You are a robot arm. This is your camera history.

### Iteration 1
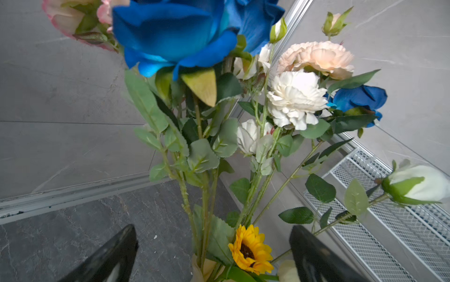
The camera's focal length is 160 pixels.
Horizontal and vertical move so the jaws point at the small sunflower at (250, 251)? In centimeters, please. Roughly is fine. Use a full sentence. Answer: Lining up the fingers on the small sunflower at (250, 251) means moving them 5 cm right and 16 cm down.

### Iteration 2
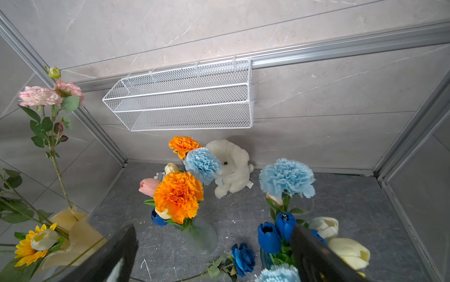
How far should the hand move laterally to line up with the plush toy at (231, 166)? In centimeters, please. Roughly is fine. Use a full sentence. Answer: Lining my fingers up with the plush toy at (231, 166) takes a sideways move of 4 cm right.
